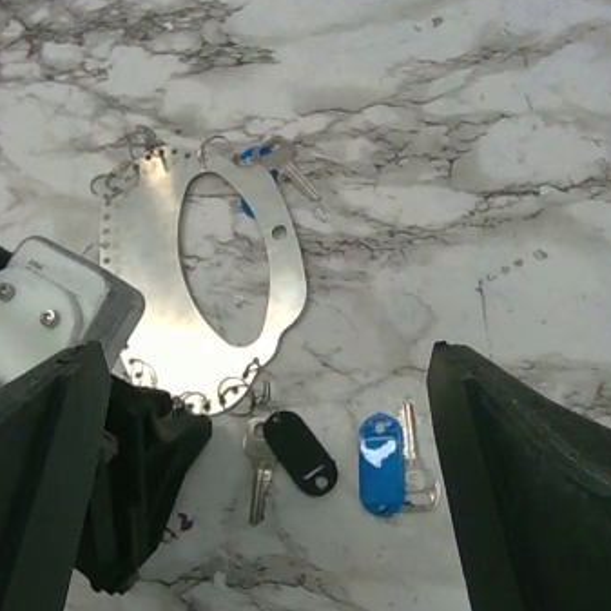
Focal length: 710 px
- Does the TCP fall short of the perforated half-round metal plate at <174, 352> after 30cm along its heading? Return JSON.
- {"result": false}
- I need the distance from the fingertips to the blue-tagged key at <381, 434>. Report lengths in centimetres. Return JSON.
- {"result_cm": 22.1}
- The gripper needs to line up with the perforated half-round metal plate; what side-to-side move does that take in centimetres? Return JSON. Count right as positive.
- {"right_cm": -6.0}
